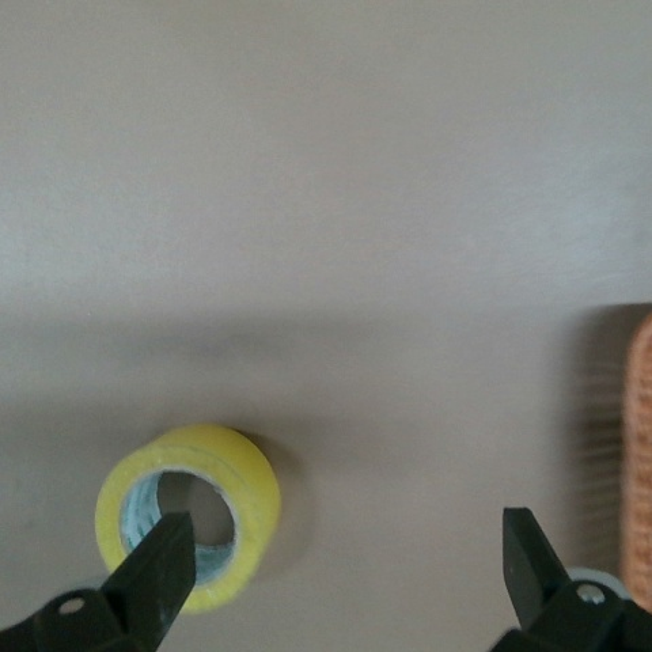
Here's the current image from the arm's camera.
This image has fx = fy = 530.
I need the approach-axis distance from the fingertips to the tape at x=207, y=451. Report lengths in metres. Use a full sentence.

The along-axis distance from the fingertips to the tape at x=207, y=451 works out to 0.122 m.

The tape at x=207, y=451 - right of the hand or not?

no

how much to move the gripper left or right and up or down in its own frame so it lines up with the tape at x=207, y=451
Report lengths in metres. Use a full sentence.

The alignment correction needed for the tape at x=207, y=451 in the gripper frame is 0.085 m left and 0.022 m down.

